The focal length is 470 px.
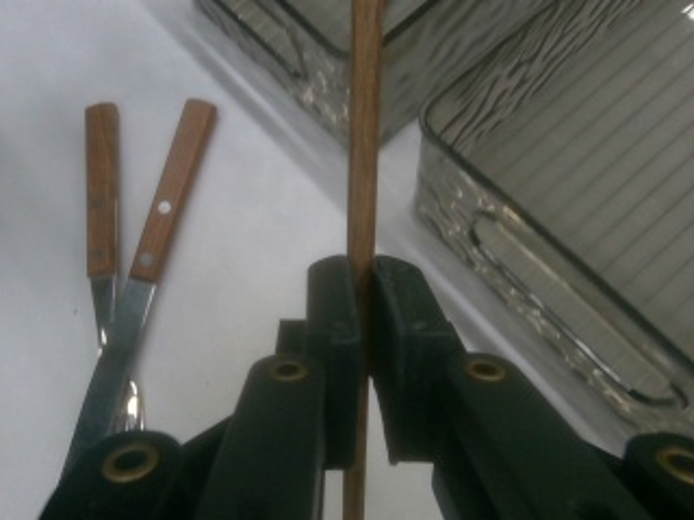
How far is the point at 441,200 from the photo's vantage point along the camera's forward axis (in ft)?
0.600

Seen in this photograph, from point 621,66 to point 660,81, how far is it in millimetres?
19

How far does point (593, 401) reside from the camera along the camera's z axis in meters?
0.200

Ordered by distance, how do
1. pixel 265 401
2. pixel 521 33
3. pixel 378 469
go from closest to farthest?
pixel 265 401
pixel 521 33
pixel 378 469

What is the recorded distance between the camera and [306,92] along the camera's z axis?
0.716ft

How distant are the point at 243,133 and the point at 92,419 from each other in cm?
15.4

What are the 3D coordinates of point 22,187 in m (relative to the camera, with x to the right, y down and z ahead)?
(-0.175, -0.039, 0.243)

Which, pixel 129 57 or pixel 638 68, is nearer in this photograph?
pixel 638 68

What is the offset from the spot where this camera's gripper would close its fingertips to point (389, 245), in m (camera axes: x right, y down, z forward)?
(0.018, -0.013, 0.110)

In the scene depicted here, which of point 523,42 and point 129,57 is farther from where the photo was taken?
point 129,57

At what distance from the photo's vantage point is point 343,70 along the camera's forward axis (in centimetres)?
16.7

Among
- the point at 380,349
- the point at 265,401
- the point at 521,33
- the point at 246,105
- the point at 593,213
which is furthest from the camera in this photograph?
the point at 246,105

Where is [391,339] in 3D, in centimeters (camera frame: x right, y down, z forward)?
(0.7, 1.3, 7.8)

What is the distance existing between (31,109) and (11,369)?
0.476 ft

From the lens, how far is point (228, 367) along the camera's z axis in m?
0.212

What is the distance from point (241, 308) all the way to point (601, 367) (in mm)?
148

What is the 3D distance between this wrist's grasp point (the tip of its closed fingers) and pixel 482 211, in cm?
6.8

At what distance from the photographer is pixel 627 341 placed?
0.143 meters

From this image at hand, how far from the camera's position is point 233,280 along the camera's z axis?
22.3 centimetres

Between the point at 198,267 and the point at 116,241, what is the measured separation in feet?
0.139

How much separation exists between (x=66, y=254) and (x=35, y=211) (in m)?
0.032

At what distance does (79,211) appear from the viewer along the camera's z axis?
23.7 centimetres

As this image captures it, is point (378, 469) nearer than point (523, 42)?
No

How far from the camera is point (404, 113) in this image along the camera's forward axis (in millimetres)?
222

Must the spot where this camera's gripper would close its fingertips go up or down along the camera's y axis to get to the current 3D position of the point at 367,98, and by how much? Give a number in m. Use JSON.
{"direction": "up", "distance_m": 0.034}

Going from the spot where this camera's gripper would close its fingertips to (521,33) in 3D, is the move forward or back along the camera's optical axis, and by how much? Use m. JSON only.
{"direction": "forward", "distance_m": 0.051}

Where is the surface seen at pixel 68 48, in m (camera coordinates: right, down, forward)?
(-0.163, -0.124, 0.265)
